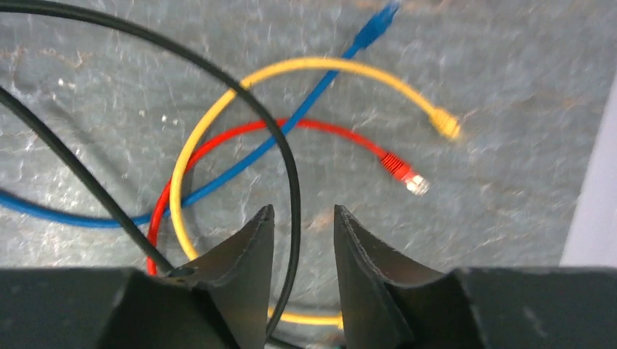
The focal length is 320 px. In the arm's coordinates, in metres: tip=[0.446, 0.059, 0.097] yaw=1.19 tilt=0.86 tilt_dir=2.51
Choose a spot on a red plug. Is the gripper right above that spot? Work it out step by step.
Red plug: pixel (399, 169)
Going straight down, the gripper lands at: (273, 192)
Offset right in the image ≈ 0.096 m
Offset up in the image ≈ 0.017 m
Image right, in the arm's axes = (cos(yaw), sin(yaw)) = (cos(1.19), sin(1.19)) = (0.372, 0.928)
Image up, in the arm's axes = (-sin(yaw), cos(yaw)) = (-0.928, 0.372)
Move = offset right × image right + offset up × image up = 0.096 × (0.372, 0.928) + 0.017 × (-0.928, 0.372) = (0.020, 0.095) m
New position = tip + move = (0.446, 0.059) + (0.020, 0.095) = (0.466, 0.154) m
Length of the move = √(0.020² + 0.095²) = 0.097 m
Lined up (within 0.02 m)? 0.097 ≥ 0.02, so no
